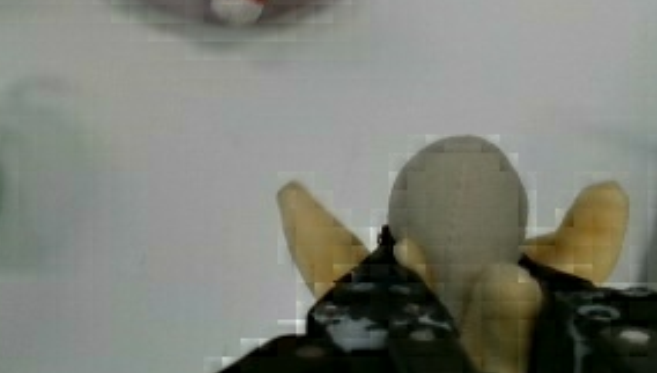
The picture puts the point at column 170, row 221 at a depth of 51.1 cm.
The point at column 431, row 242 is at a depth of 16.1 cm.
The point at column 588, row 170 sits 50.4 cm from the camera.
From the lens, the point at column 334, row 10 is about 49.2 cm away.
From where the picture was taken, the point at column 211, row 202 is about 51.1 cm away.
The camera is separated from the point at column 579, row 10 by 49.3 cm.
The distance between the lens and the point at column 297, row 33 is 49.6 cm.
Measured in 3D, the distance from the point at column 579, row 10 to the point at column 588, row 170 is 11.1 cm.
